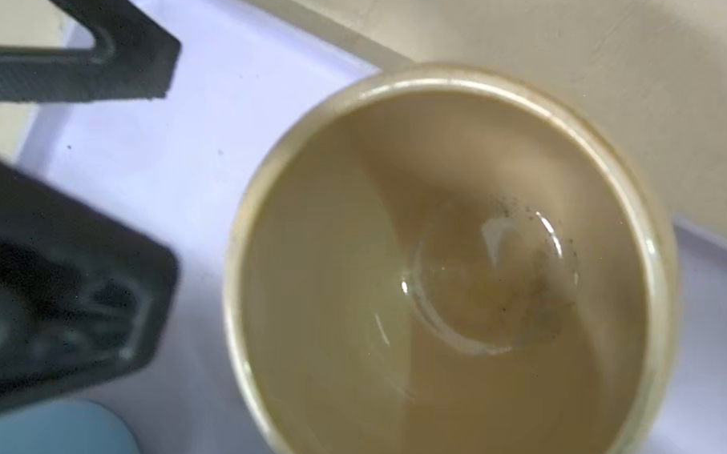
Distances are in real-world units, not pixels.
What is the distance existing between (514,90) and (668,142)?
107 mm

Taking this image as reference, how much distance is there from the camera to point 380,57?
0.202 meters

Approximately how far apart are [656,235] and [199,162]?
17.7 centimetres

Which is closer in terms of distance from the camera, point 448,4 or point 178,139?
point 448,4

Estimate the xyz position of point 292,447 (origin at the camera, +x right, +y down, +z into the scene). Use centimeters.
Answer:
(-1.3, 4.0, 11.0)

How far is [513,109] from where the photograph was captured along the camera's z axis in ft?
0.314

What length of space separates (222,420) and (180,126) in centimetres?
10.6

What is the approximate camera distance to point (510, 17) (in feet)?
0.611

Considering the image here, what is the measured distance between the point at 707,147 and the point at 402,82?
12.6 cm

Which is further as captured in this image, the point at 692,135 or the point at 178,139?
the point at 178,139

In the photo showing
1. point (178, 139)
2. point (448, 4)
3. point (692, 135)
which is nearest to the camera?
point (692, 135)

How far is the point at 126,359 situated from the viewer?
0.068m

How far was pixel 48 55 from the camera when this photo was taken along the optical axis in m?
0.129

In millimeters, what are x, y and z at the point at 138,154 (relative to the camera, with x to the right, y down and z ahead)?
(-86, -27, 231)

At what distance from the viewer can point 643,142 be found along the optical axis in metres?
0.171

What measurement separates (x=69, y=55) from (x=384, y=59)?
0.341 feet

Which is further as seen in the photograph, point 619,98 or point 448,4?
point 448,4

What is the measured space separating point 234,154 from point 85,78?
0.284ft

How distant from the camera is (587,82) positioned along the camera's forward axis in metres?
0.177

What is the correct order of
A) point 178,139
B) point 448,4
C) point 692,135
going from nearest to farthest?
point 692,135
point 448,4
point 178,139

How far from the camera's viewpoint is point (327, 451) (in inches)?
4.52

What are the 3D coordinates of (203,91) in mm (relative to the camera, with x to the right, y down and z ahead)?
(-60, -50, 222)

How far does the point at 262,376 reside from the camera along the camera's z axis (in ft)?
0.361
